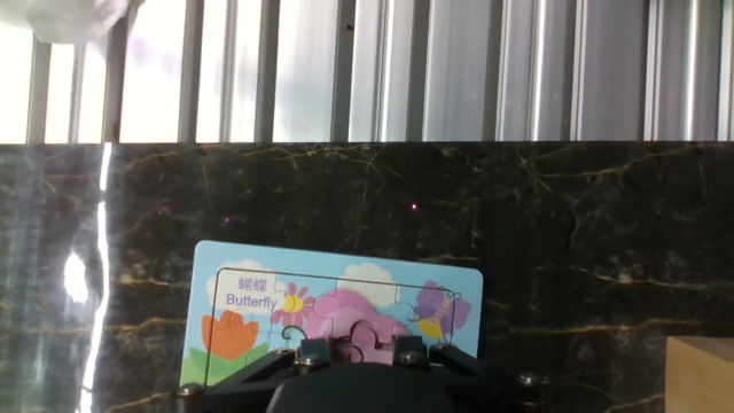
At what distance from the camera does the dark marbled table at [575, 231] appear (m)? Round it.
0.27 m

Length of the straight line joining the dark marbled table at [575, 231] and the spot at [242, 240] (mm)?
173 mm

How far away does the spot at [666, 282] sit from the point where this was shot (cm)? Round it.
27 cm

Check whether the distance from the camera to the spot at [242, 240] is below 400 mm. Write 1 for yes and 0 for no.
1

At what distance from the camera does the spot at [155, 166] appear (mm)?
270 mm

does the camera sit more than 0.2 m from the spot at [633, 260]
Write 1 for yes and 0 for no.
1

